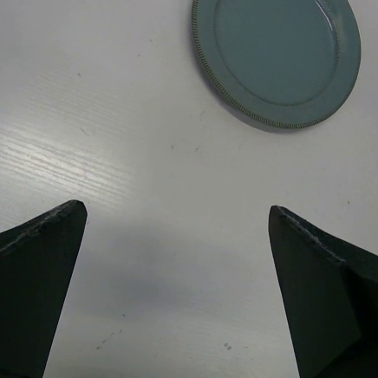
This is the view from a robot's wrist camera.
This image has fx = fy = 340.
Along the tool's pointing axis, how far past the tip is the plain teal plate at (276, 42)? approximately 0.279m
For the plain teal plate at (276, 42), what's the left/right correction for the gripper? right 0.105m
